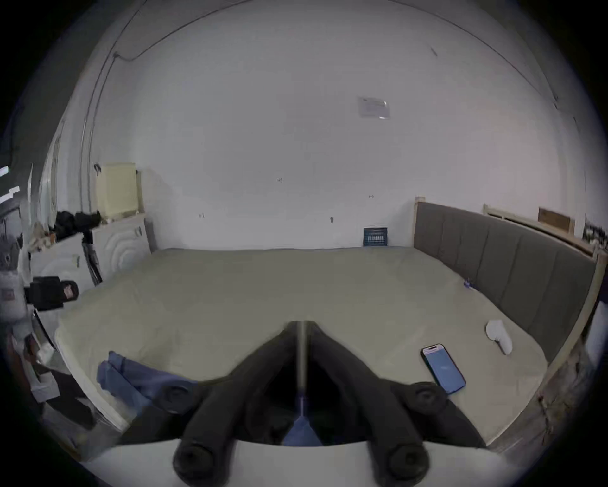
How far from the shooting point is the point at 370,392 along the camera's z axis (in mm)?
45

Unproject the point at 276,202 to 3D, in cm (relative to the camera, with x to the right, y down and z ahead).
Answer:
(-18.5, -28.1, 119.6)

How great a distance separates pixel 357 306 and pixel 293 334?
0.54 metres

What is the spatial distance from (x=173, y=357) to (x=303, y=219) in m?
1.06

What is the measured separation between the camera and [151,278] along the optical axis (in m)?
0.74

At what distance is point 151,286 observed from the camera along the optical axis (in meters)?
0.66

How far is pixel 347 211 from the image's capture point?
3.888 feet

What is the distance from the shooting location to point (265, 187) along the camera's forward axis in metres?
1.17

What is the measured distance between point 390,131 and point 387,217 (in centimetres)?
62.0

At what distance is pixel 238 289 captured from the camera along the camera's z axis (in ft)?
2.28

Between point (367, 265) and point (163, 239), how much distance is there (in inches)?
66.58

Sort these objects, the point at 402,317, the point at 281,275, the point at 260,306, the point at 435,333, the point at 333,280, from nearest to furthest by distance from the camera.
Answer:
the point at 435,333 < the point at 402,317 < the point at 260,306 < the point at 333,280 < the point at 281,275

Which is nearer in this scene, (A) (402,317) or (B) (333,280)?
(A) (402,317)

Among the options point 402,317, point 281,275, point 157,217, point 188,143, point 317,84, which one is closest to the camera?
point 402,317

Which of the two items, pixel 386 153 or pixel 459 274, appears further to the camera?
pixel 386 153

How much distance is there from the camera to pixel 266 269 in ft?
2.96

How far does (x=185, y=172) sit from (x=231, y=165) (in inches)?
17.24

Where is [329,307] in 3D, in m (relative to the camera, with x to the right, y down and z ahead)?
(0.085, 0.212, 0.571)

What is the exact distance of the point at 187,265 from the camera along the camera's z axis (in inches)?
37.17

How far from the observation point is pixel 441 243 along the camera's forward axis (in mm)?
762

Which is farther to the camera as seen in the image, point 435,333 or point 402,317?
point 402,317

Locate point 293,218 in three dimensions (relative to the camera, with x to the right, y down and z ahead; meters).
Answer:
(-0.073, -0.172, 1.220)

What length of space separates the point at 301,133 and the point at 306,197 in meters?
0.44
